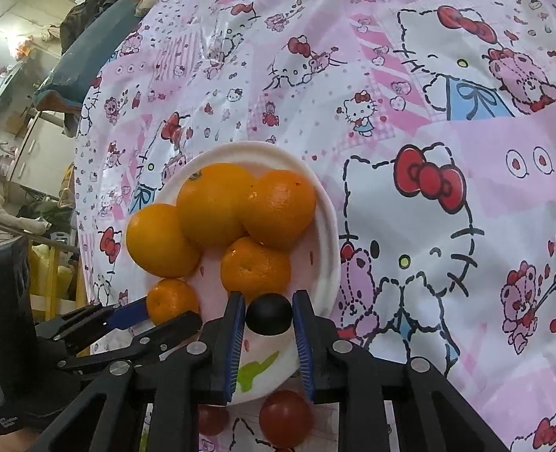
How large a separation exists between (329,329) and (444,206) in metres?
0.09

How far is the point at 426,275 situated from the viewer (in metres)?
0.11

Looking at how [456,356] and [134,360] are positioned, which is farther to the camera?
[134,360]

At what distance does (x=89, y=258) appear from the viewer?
14.30 inches

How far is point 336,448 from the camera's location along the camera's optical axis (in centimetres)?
10.8

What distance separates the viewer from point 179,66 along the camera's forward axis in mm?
323

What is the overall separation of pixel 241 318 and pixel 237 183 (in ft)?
0.29

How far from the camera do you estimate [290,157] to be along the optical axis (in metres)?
0.16

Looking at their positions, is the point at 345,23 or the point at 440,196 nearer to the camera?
the point at 440,196

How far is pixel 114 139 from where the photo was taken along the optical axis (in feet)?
1.11

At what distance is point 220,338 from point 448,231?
11.5 cm

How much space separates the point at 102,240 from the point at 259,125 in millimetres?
235

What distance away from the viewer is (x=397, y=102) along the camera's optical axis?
144 mm

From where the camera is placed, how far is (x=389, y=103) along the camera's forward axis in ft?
0.48

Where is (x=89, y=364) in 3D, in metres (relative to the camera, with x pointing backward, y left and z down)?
(-0.105, 0.109, 0.080)

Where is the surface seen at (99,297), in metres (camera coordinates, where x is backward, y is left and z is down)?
(-0.258, 0.222, 0.088)

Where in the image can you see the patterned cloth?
(487, 164)

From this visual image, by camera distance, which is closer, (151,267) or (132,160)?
(151,267)

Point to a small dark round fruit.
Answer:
[269,313]
